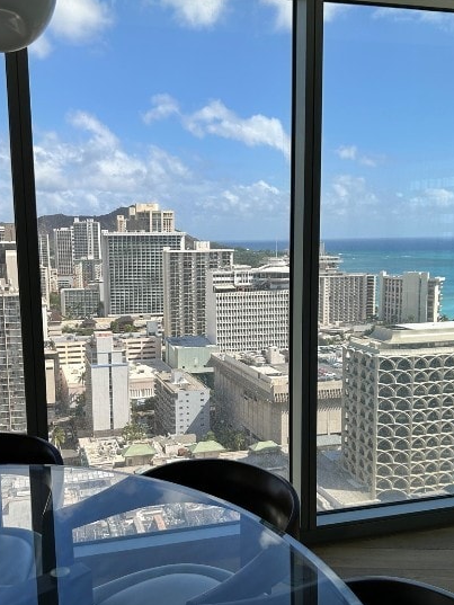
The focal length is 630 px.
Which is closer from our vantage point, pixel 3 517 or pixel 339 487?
pixel 3 517

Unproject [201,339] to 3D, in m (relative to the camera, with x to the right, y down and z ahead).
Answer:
(-0.12, 0.17, 2.88)

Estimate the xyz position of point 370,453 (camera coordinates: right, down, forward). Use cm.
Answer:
(73, 77, 320)

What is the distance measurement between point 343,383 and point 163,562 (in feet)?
5.69

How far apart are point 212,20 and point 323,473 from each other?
214cm

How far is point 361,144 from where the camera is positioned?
3.02 m

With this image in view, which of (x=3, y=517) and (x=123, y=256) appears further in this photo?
(x=123, y=256)

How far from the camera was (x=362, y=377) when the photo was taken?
314cm

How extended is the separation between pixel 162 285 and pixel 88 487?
110cm

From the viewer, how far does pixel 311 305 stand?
291 centimetres

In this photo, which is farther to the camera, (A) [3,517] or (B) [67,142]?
(B) [67,142]

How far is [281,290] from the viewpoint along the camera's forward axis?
118 inches

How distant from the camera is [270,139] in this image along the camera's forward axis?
9.47 feet

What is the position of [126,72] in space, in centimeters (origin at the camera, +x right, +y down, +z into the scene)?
(-42, -96, 267)

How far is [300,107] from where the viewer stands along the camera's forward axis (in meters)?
2.86

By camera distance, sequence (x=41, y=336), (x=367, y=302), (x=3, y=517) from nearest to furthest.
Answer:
1. (x=3, y=517)
2. (x=41, y=336)
3. (x=367, y=302)

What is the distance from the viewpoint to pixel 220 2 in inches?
109

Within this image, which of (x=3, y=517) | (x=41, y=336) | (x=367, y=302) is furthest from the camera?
(x=367, y=302)

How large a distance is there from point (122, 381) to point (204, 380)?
1.26 ft

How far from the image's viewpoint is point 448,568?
2.73 meters

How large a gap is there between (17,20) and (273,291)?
197 cm

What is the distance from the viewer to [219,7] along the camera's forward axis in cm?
277

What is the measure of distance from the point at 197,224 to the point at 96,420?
3.21 ft
